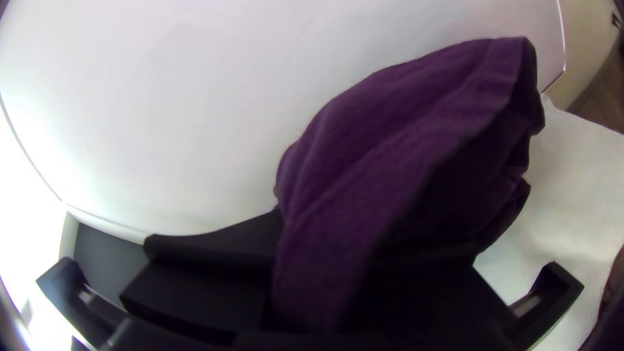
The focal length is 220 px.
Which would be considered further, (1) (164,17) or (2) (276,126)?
(2) (276,126)

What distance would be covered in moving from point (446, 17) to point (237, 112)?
1.370 ft

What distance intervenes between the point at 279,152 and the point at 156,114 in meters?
0.304

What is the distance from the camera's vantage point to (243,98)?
1.281 feet

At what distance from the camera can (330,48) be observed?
321 millimetres

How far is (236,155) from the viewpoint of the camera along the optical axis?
53.4 centimetres

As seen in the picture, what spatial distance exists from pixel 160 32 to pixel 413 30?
0.396 meters

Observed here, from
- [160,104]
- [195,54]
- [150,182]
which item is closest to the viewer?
[195,54]

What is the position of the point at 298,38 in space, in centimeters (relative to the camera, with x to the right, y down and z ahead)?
(-2.2, -16.4, 30.3)

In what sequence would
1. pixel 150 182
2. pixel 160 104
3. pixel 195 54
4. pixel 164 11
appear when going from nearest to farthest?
pixel 164 11 < pixel 195 54 < pixel 160 104 < pixel 150 182

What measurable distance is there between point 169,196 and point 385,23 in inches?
32.83

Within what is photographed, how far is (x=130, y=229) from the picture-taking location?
39.64 inches

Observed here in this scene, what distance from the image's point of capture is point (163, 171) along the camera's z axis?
0.560 m

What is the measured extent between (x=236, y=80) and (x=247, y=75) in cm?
2.2

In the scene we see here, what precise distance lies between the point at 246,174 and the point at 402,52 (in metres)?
0.496

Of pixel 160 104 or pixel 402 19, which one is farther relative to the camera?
pixel 160 104

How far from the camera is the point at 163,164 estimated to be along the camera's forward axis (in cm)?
53.0

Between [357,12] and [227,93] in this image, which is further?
[227,93]

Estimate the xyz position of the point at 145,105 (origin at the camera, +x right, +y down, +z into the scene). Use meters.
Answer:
(-0.346, -0.090, 0.361)

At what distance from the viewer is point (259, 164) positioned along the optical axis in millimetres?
571

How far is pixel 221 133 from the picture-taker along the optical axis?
1.515ft

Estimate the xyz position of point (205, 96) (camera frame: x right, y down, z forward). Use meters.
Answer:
(-0.199, -0.097, 0.373)

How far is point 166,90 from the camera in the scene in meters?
0.346
